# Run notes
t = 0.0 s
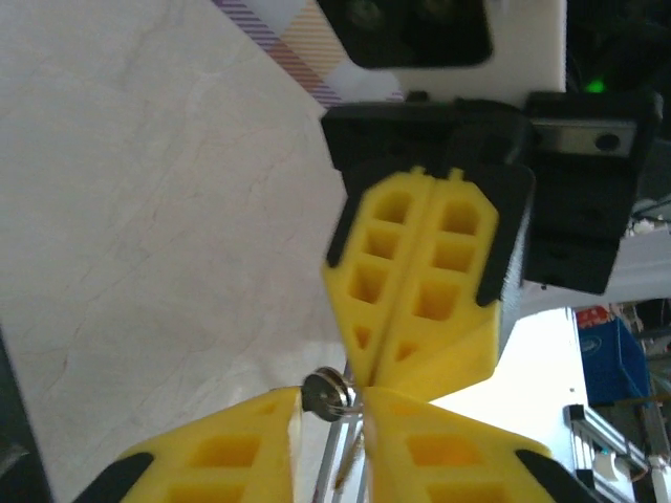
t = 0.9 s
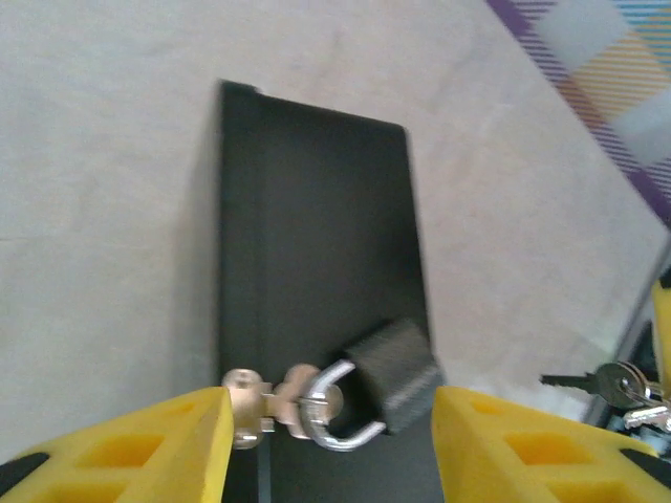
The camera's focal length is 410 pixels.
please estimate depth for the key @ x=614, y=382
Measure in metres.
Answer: 0.146
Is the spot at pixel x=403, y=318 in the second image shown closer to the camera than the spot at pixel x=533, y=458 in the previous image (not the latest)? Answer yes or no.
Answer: No
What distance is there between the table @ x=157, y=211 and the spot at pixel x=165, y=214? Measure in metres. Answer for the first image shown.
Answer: 0.007
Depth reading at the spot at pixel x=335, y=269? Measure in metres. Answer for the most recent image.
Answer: 0.153
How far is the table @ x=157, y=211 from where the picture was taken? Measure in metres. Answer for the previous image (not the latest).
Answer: 0.368
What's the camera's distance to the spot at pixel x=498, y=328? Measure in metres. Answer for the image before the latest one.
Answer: 0.099
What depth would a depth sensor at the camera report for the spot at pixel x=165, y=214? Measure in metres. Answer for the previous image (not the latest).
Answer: 0.372
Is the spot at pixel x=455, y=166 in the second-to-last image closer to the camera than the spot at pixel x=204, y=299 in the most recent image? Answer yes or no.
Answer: Yes
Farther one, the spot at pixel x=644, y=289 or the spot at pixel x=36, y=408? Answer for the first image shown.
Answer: spot at pixel x=644, y=289
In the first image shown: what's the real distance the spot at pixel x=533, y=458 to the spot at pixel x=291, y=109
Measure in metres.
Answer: 0.535
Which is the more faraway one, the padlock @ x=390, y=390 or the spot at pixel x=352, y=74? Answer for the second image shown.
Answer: spot at pixel x=352, y=74
